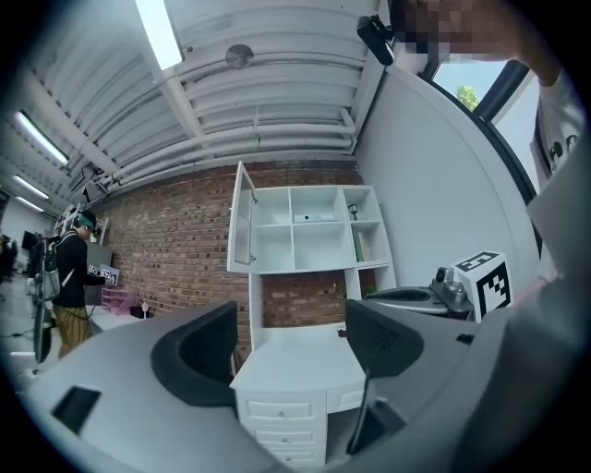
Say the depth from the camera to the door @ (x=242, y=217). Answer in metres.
0.821 metres from the camera.
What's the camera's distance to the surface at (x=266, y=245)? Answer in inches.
Close to 48.2 inches.
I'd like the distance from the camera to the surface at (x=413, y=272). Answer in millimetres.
905 millimetres from the camera.
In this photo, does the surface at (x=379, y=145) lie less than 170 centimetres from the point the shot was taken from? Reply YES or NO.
YES
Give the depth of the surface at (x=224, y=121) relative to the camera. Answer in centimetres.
Somewhere near 132.4 centimetres.
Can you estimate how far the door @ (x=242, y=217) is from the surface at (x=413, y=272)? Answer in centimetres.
134.0 centimetres
